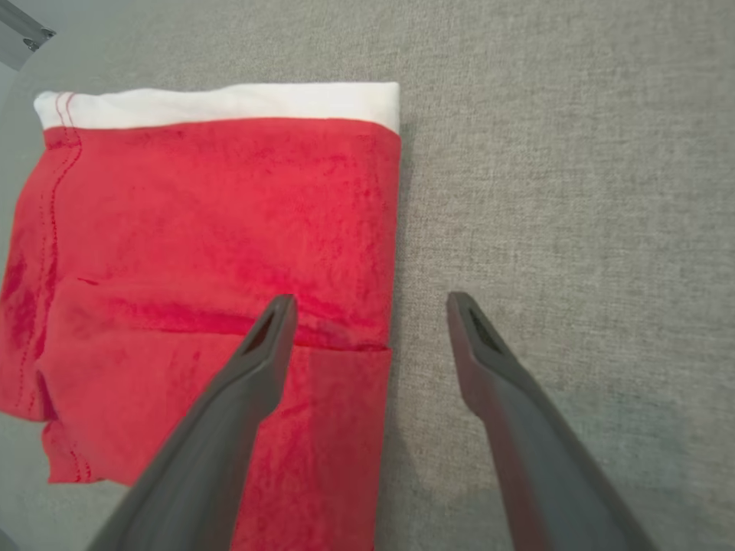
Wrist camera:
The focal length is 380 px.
Depth reading at the surface at [687, 418]?
a. 17.7 cm
b. 10.4 cm
c. 6.1 cm
d. 3.5 cm
b
How far away does the surface at [578, 173] sit from the point where this was shot?
a. 39.5 cm
b. 12.8 cm
c. 22.5 cm
d. 69.4 cm
b
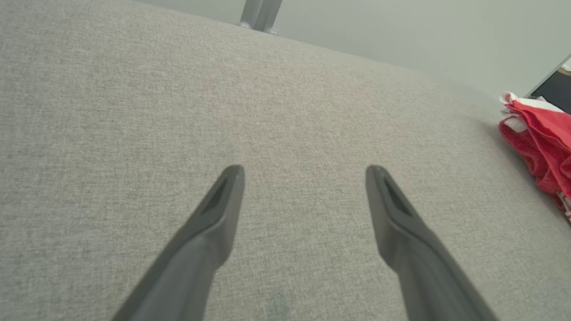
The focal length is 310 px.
Depth reading at the surface at [4, 44]?
a. 66.8 cm
b. 19.1 cm
c. 125.0 cm
d. 35.7 cm
b
How far away does the surface at [473, 180] sit from the point where this was shot?
a. 130.0 cm
b. 62.4 cm
c. 30.0 cm
c
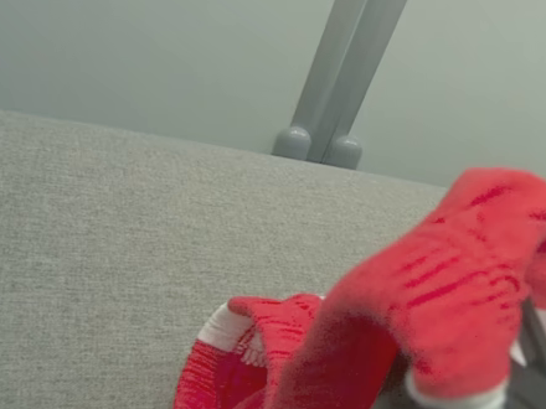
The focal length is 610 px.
Depth reading at the surface at [287, 241]?
a. 18.4 cm
b. 33.4 cm
b
How far away does the surface at [124, 170] sit from the point where this was shot?
a. 70.1 cm
b. 137.8 cm
c. 271.1 cm
d. 35.6 cm
d
